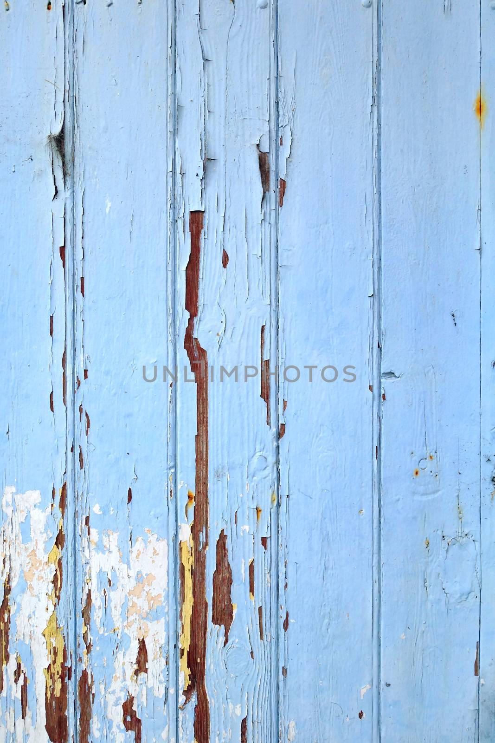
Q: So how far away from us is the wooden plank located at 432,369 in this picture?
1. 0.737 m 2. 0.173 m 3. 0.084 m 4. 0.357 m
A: 1. 0.737 m
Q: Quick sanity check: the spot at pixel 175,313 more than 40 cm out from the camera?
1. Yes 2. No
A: 1. Yes
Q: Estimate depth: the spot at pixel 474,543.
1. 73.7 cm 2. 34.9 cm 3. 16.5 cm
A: 1. 73.7 cm
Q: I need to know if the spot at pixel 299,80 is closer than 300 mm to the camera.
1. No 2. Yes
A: 1. No
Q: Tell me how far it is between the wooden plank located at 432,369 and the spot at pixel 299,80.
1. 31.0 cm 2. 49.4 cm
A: 1. 31.0 cm
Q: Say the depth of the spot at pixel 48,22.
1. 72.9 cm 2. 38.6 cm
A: 1. 72.9 cm
